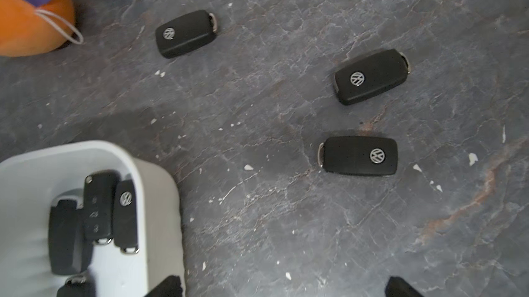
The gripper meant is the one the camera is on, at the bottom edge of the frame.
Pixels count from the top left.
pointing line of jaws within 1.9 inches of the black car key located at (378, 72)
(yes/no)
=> No.
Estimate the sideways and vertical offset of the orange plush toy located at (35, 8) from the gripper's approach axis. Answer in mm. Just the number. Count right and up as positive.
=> -245, 123
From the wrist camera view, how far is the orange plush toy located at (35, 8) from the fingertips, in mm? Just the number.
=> 328
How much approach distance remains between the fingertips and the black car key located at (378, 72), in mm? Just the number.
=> 149
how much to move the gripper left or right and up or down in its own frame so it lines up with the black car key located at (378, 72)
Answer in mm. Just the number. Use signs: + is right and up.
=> 83, 72
